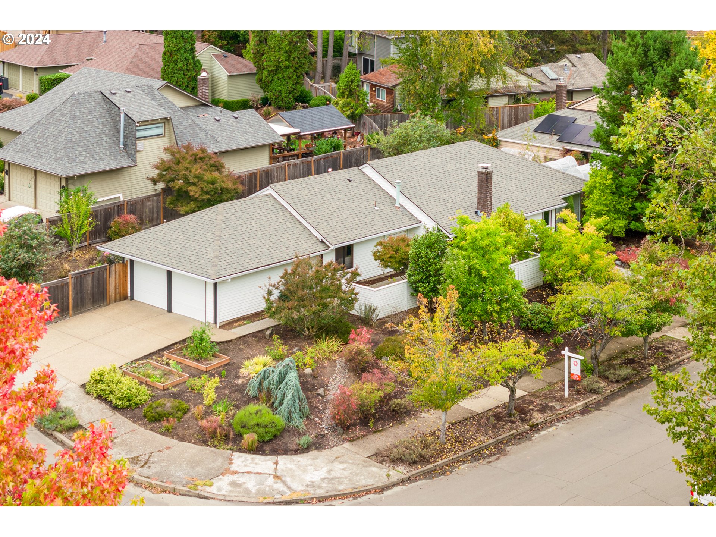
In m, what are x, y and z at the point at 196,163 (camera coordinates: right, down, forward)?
(-6.98, -4.53, 37.66)

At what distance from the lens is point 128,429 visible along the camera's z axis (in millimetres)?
23141

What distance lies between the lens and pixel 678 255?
17406 mm

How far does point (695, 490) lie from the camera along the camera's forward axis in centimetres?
1800

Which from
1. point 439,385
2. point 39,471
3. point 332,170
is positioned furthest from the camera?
point 332,170

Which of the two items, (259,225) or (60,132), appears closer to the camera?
(259,225)

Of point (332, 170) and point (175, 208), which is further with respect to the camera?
point (332, 170)

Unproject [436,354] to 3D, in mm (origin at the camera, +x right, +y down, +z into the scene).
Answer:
(2013, 2215, 22406)

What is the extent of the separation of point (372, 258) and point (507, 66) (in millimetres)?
30433

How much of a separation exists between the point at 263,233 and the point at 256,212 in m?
1.50

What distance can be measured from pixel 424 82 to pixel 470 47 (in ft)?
11.1

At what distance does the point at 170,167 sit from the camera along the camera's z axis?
37344mm

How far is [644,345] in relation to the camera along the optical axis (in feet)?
97.0

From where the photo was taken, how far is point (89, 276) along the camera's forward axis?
3095 cm

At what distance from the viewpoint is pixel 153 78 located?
5500cm

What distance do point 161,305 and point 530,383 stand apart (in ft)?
44.2

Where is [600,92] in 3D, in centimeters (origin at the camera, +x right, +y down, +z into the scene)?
(1094, -796, 3928)

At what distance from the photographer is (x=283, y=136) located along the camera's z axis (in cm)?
4791

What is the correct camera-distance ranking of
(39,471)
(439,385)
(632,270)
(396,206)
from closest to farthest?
(39,471)
(632,270)
(439,385)
(396,206)

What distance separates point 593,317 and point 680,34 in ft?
48.3

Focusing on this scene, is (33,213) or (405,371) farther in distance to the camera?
(33,213)

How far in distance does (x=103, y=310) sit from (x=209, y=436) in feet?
34.0

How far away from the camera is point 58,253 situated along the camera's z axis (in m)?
35.0
